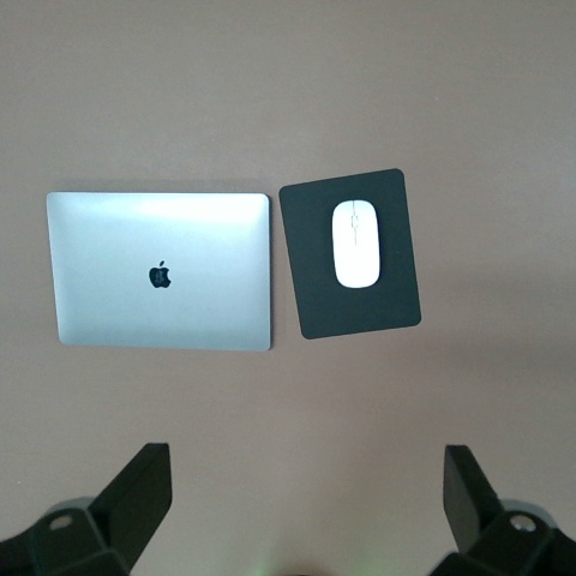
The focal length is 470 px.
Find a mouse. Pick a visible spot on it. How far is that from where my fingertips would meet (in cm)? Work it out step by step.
Where the fingertips would meet: pixel (306, 469), depth ≈ 16.4 cm
Mouse: pixel (354, 219), depth ≈ 59.2 cm
Ahead = object depth - fingertip depth = 59.2 - 16.4 = 42.8 cm
Right of the fingertips ≈ 3.4 cm
Down from the fingertips ≈ -15.7 cm
Straight-line distance = √(ahead² + right² + down²) = √(42.8² + 3.4² + (-15.7)²) = 45.7 cm
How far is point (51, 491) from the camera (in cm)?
70.1
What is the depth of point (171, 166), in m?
0.61
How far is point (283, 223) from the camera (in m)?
0.62
